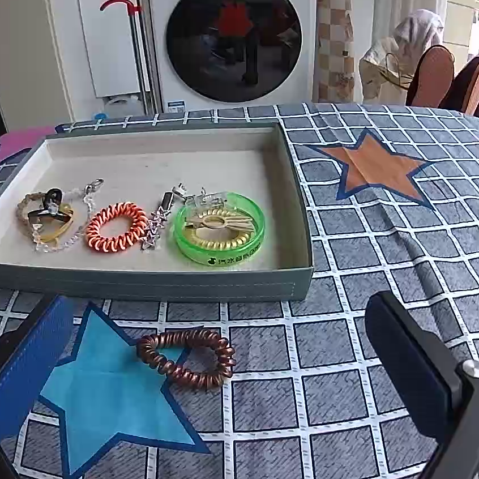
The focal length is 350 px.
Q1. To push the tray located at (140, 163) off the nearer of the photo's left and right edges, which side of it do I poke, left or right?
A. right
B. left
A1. A.

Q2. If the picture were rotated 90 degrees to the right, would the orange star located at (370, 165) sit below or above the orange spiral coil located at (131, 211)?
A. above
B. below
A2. B.

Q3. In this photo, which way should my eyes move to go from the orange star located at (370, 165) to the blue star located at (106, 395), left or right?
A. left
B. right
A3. A.

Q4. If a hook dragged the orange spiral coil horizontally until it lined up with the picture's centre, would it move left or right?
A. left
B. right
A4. B.

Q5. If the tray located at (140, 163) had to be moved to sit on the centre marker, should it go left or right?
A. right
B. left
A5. A.

